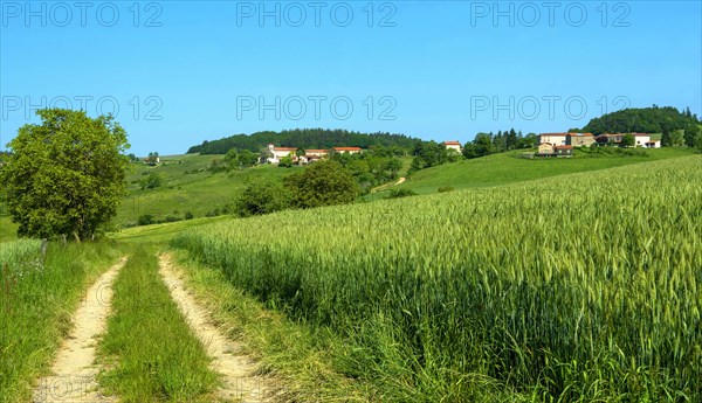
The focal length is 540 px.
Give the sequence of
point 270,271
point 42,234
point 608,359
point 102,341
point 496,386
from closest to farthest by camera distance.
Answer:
1. point 608,359
2. point 496,386
3. point 102,341
4. point 270,271
5. point 42,234

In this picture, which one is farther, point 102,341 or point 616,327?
point 102,341

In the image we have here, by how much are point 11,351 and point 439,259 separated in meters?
6.01

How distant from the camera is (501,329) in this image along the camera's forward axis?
5508 mm

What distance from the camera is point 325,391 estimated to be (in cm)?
621

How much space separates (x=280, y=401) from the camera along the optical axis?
6.46 metres

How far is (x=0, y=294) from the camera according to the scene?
32.8ft

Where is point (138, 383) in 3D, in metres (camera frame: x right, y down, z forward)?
(-2.56, 2.20, 6.54)

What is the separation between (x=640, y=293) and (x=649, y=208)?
19.0 ft

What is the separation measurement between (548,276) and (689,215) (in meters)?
4.84

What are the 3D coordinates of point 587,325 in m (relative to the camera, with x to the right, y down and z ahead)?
(1.99, 1.04, 4.55)

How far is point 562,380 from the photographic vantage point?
4742mm

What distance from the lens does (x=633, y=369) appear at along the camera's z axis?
13.5 ft

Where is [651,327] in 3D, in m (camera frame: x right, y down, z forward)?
(2.35, 0.99, 4.25)

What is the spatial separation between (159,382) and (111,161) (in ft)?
124

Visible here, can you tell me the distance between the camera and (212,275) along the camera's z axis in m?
15.6

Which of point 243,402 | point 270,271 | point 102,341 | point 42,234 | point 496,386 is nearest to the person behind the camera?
point 496,386

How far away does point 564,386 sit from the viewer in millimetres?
4629

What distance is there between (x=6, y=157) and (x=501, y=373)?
44856 millimetres

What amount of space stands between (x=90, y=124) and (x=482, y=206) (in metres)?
33.7

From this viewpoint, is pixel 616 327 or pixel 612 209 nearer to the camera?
pixel 616 327

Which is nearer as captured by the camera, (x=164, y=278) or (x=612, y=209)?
(x=612, y=209)

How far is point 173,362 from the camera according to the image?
6941 mm
